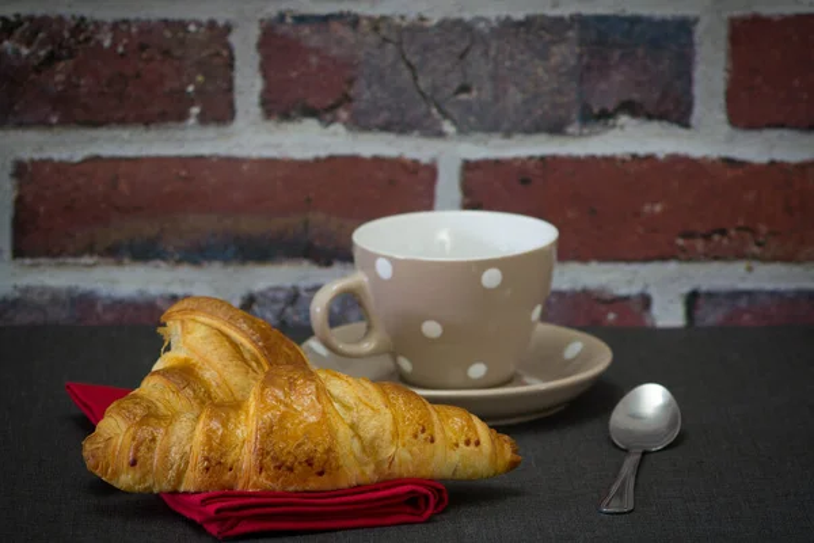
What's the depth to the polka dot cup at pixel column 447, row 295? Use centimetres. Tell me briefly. The depth is 72.6 centimetres.
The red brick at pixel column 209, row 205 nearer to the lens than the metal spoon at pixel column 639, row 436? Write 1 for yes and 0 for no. 0
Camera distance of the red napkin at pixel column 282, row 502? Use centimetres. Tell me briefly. 61.4 centimetres.
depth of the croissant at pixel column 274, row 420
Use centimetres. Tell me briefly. 62.0 centimetres or so.
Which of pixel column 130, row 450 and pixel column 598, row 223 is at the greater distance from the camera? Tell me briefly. Pixel column 598, row 223 sits farther back.
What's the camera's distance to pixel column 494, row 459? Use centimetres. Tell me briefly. Roughly 64.1 centimetres from the viewpoint.
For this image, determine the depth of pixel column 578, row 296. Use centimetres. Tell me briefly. Around 94.8 centimetres.
